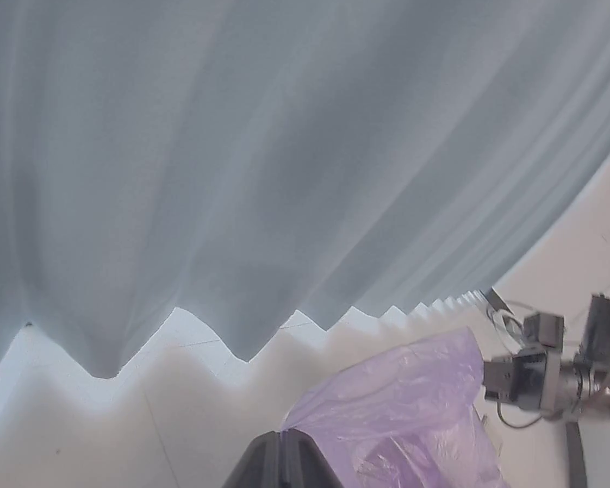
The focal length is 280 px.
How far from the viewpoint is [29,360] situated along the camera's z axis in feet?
0.755

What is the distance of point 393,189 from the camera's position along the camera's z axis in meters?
0.269

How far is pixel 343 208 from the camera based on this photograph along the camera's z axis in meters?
0.281

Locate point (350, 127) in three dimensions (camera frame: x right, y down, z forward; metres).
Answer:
(0.043, -0.109, 0.260)

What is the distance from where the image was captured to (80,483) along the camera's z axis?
0.169 metres

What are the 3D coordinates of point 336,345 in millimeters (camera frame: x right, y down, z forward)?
(72, 222, 596)

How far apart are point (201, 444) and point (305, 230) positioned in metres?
0.295

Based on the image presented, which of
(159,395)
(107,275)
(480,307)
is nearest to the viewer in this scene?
(107,275)

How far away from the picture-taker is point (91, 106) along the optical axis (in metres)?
0.131

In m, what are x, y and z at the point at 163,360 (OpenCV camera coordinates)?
(-0.200, 0.161, 0.346)

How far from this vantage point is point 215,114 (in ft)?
0.724

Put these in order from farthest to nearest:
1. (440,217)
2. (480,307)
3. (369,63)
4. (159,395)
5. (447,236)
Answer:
1. (480,307)
2. (447,236)
3. (440,217)
4. (159,395)
5. (369,63)

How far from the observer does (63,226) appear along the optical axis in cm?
16.5

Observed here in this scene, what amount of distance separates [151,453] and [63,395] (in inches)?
5.06

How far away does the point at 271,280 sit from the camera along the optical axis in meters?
0.331

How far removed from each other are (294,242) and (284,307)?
0.087 metres

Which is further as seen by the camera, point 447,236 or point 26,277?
point 447,236

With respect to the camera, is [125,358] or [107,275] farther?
[125,358]

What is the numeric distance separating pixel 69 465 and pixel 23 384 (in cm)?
11.4

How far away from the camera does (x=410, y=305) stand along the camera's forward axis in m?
0.795

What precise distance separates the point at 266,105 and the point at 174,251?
0.165 meters

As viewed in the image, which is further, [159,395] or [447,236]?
[447,236]

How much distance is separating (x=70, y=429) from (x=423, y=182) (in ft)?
1.874
